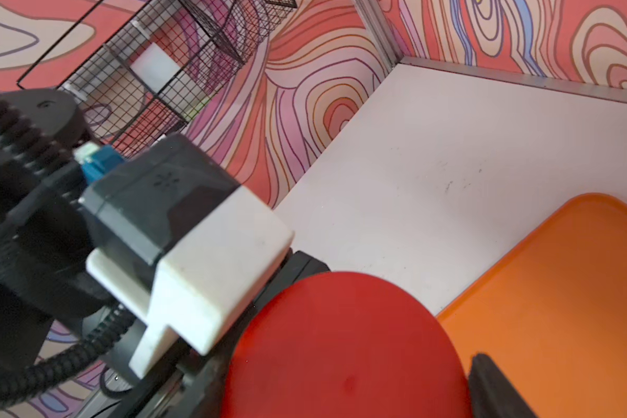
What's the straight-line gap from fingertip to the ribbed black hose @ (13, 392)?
~122 millimeters
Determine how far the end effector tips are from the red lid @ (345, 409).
~15 millimeters
